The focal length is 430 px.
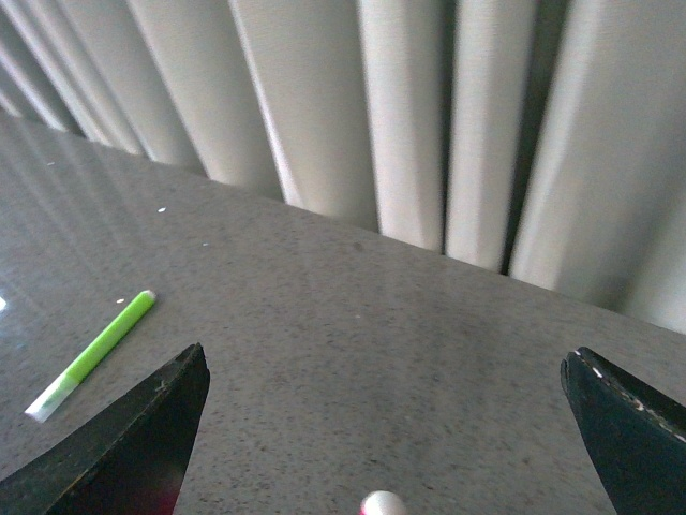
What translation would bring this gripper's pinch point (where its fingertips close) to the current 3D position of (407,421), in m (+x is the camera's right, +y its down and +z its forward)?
(0.036, 0.087, 0.194)

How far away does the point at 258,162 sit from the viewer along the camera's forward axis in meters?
0.502

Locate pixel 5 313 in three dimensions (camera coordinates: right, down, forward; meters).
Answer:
(-0.349, 0.053, 0.437)

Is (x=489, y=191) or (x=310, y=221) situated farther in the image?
(x=310, y=221)

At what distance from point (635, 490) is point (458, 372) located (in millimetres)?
243

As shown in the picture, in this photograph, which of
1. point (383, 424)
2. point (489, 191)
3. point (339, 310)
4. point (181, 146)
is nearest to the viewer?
point (383, 424)

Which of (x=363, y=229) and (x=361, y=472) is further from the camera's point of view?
(x=363, y=229)

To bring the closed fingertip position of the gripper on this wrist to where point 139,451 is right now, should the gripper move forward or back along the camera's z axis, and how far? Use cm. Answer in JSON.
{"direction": "back", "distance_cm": 2.8}

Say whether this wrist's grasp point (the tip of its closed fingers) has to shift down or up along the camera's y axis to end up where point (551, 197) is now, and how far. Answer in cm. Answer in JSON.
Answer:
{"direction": "up", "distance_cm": 6.8}

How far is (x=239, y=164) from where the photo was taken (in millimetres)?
510

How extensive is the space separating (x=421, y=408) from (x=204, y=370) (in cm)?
23.4

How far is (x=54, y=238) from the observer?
52.4cm

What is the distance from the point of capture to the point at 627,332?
1.045 ft

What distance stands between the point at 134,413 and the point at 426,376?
0.270 meters

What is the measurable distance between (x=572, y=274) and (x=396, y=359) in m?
0.169

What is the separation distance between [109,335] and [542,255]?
0.376m

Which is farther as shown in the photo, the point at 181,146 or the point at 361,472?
the point at 181,146

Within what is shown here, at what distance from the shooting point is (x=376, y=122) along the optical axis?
32.9 cm

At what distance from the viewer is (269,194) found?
20.76 inches

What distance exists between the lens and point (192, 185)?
55.8 centimetres

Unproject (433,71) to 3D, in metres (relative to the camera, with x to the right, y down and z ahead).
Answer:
(0.060, -0.129, 0.286)

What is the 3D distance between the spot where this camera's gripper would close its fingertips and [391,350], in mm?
245

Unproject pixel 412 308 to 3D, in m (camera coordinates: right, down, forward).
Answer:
(0.059, 0.039, 0.366)

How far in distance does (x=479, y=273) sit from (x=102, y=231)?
0.440 metres

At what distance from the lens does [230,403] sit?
1.058 feet

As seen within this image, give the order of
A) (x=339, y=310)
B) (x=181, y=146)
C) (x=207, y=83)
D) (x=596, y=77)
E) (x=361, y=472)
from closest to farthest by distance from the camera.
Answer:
1. (x=596, y=77)
2. (x=361, y=472)
3. (x=339, y=310)
4. (x=207, y=83)
5. (x=181, y=146)

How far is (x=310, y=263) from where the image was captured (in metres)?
0.422
